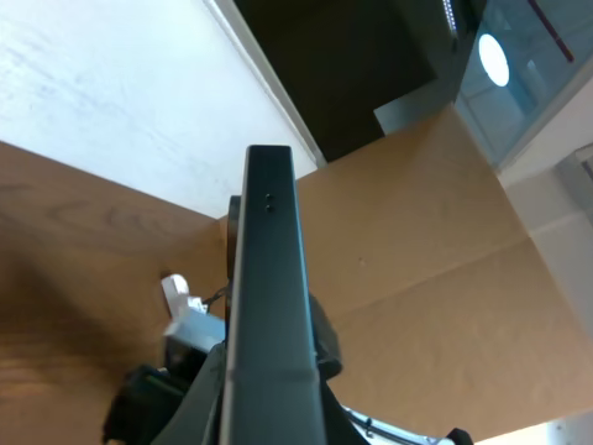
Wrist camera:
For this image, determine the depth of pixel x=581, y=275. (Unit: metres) 3.27 metres
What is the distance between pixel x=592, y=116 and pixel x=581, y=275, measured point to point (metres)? 1.56 metres
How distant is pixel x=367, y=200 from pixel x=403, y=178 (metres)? 0.12 metres
